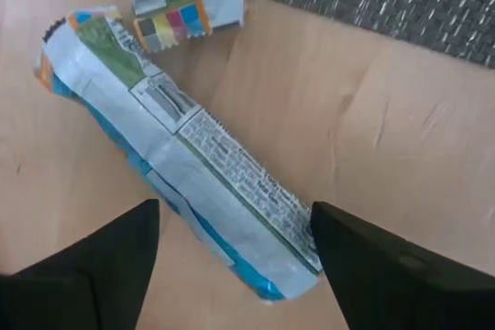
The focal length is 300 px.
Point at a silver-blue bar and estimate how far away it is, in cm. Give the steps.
Position in the image: (181, 157)
Endpoints: (53, 25), (315, 283)
Size in the image = sqrt((315 - 53)^2 + (283 - 25)^2) = 368 px
True size: about 12.1 cm
Distance = focal length * true size / size in the image = 300 * 12.1 / 368 = 9.9 cm
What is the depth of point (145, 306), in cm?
14.0
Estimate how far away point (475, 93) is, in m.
0.097
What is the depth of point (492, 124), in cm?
9.8
